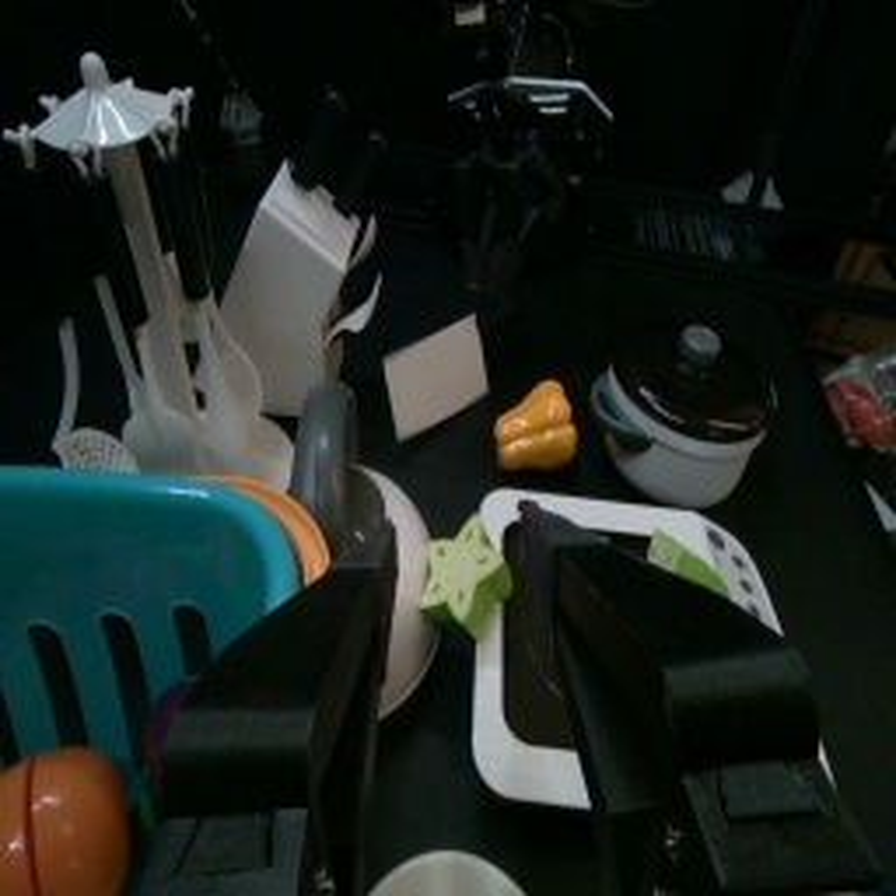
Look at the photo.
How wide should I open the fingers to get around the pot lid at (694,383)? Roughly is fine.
8 cm.
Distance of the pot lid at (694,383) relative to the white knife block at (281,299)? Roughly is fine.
34 cm.
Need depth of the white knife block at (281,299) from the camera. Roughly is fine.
45 cm.
